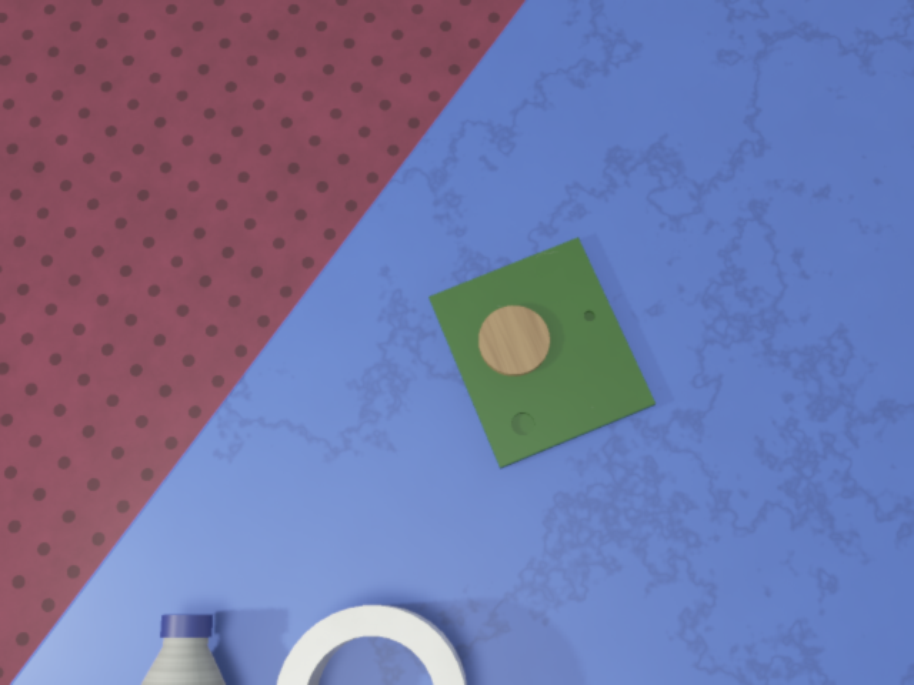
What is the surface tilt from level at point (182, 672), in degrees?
30

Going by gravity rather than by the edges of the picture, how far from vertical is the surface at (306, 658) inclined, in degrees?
90

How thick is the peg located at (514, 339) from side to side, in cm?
5

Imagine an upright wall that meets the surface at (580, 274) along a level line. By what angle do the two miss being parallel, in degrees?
90

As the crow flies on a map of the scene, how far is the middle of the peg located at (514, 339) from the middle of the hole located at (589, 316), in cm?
5

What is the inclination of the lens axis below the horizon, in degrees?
76

